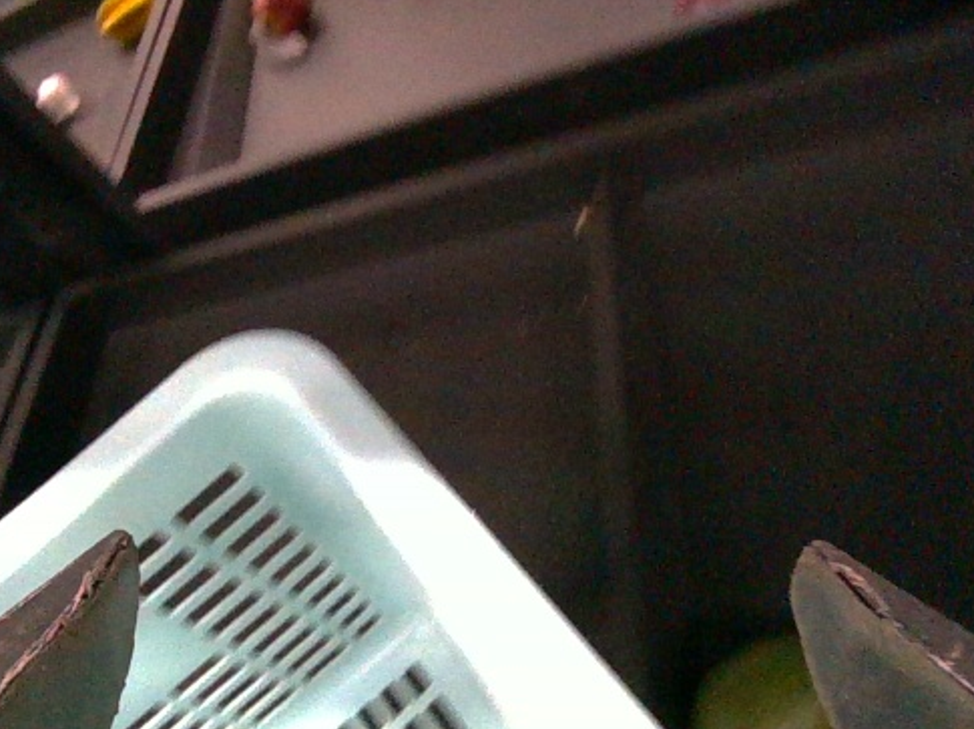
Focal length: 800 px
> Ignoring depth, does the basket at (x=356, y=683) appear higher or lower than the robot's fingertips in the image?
In the image, the basket at (x=356, y=683) appears lower than the robot's fingertips.
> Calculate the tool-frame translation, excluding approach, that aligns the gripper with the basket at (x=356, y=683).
29 mm to the left and 241 mm down in the gripper's own frame.
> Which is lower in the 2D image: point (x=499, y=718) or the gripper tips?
In the 2D image, point (x=499, y=718) appears lower than the gripper tips.
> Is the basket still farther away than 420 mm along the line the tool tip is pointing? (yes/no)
no
